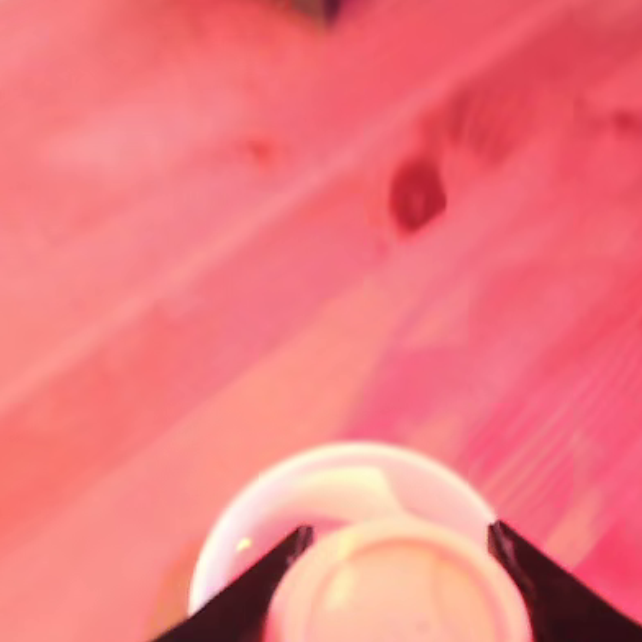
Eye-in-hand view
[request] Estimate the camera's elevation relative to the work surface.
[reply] 26.2 centimetres
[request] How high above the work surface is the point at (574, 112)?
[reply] 0.0 centimetres
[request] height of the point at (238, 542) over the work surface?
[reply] 7.1 centimetres
